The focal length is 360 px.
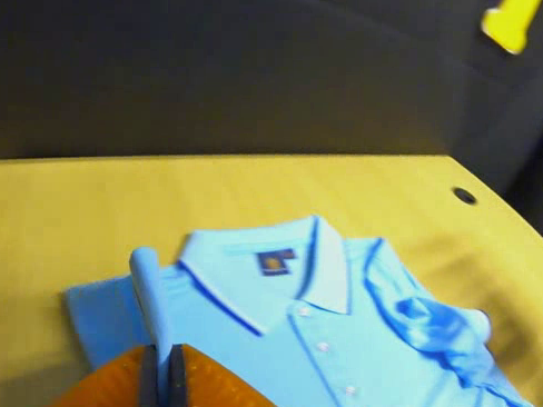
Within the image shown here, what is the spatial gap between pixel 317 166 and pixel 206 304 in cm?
31.8

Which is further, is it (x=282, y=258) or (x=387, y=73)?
(x=387, y=73)

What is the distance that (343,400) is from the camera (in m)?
0.219

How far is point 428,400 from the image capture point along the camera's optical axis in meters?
0.230

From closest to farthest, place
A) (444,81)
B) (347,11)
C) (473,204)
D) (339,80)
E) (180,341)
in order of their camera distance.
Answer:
1. (180,341)
2. (347,11)
3. (339,80)
4. (444,81)
5. (473,204)

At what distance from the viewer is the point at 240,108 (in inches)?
15.44

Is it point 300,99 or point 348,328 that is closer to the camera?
point 348,328

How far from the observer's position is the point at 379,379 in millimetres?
241

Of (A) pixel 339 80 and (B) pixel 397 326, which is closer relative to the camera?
(B) pixel 397 326

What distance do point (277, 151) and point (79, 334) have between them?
37.1 centimetres

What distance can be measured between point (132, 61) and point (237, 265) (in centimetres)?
22.5

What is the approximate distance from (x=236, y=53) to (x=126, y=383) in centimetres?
32.1

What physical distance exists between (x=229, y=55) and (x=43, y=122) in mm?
202

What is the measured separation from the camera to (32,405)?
14.9cm

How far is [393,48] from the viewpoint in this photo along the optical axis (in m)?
0.394

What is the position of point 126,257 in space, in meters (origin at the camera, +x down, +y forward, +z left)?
(0.053, 0.283, 0.120)

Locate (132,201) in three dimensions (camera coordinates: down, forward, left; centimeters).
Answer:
(-0.1, 34.3, 13.8)

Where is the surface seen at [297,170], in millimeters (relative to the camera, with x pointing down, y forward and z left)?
(-50, 493, -37)

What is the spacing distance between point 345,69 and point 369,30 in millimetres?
64

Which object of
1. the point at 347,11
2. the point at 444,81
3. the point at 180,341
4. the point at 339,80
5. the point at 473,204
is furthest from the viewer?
the point at 473,204

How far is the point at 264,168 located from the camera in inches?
18.54

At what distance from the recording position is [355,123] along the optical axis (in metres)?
0.507

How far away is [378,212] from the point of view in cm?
46.8
